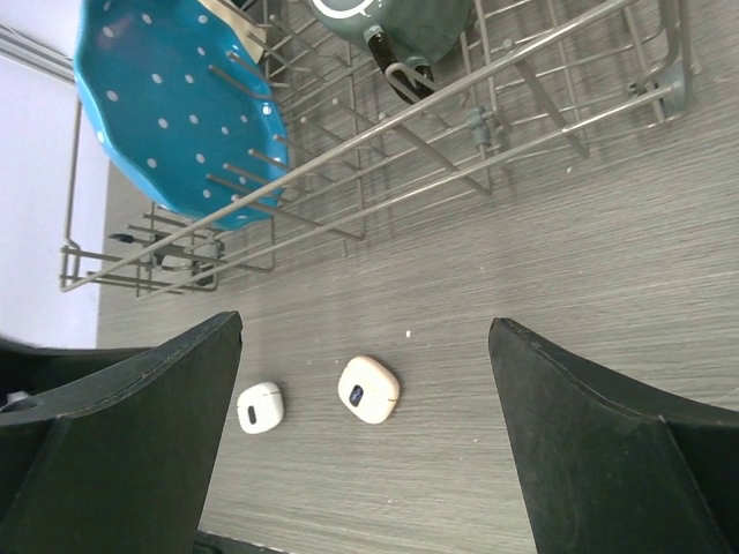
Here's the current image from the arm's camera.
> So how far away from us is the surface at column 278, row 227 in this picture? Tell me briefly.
Estimated at 483 mm.
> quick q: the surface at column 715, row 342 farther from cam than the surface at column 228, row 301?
No.
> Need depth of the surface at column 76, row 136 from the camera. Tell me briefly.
Approximately 799 mm.
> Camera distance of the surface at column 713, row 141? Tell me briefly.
265 mm or so.
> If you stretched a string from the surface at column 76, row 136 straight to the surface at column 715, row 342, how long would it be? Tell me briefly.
It's about 949 mm.
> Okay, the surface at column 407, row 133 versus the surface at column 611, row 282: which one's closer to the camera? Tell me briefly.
The surface at column 407, row 133 is closer.
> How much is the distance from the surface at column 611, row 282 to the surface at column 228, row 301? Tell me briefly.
395 mm
